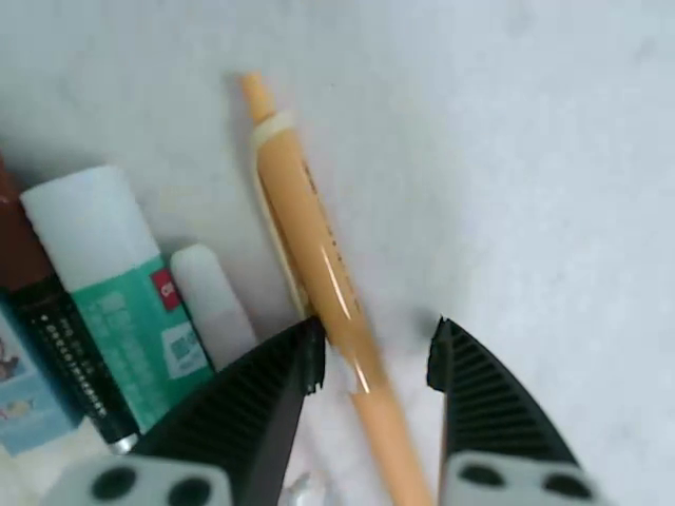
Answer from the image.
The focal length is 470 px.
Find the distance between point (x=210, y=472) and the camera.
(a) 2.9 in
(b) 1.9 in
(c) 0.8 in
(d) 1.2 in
a
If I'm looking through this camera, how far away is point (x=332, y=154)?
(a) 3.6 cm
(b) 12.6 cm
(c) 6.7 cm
b
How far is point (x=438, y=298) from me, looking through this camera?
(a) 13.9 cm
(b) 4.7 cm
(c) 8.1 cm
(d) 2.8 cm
a
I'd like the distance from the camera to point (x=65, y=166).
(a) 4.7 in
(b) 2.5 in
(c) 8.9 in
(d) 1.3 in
a
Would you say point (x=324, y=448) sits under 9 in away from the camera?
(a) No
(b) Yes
b
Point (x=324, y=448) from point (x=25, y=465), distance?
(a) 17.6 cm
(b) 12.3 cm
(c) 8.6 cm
c
